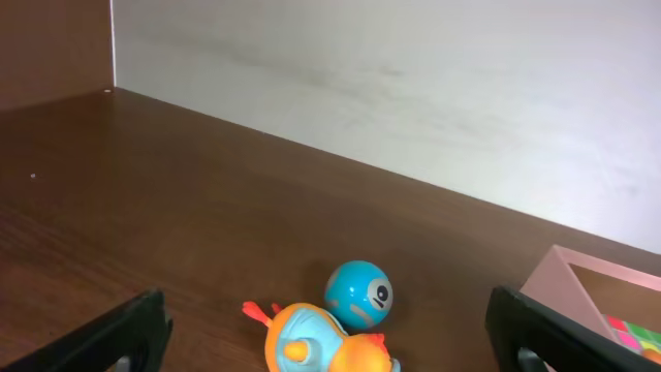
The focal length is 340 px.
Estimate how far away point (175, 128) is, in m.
0.57
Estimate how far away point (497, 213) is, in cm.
58.0
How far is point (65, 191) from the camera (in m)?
0.37
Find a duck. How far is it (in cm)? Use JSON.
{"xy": [321, 341], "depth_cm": 22.8}
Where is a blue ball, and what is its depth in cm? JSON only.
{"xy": [359, 295], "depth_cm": 27.4}
